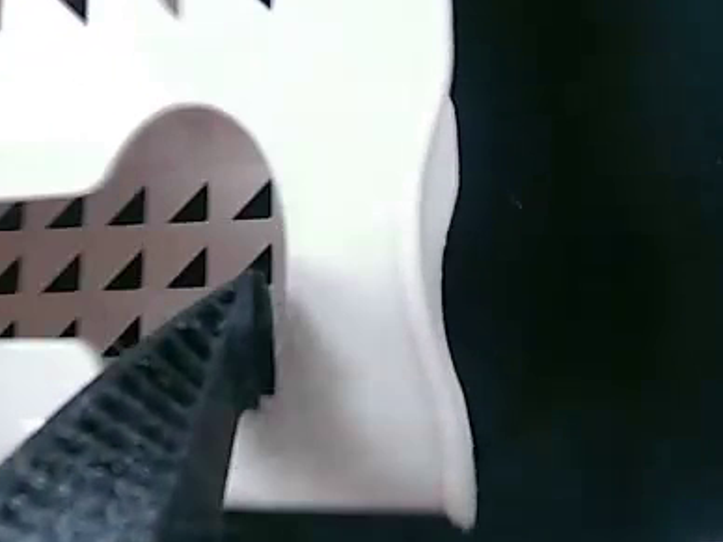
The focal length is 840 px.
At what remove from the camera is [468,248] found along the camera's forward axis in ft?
0.640

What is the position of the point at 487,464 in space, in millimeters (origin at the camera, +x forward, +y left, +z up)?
(188, -27, -41)

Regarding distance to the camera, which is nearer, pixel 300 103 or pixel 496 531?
pixel 300 103

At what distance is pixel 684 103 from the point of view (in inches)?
7.59

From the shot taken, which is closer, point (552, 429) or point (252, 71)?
point (252, 71)

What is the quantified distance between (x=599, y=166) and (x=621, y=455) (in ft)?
0.206

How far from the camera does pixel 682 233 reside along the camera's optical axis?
18.9 cm

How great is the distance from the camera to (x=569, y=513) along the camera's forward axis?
0.185 meters

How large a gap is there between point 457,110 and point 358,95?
72 millimetres

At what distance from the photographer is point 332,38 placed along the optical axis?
133mm

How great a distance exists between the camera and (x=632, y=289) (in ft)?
0.619

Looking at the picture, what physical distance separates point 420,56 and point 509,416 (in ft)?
0.295

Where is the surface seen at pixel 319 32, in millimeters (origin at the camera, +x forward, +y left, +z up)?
(133, 7, 38)

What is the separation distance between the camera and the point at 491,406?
0.190m

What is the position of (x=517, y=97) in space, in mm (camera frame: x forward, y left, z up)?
(198, -37, 41)

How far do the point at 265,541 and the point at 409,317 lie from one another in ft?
0.279

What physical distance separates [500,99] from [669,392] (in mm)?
74

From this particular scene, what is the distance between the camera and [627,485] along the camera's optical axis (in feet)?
0.603

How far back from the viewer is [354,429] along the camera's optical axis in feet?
0.441

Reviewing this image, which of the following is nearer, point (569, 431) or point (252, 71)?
point (252, 71)

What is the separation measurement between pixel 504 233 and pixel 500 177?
0.043 feet
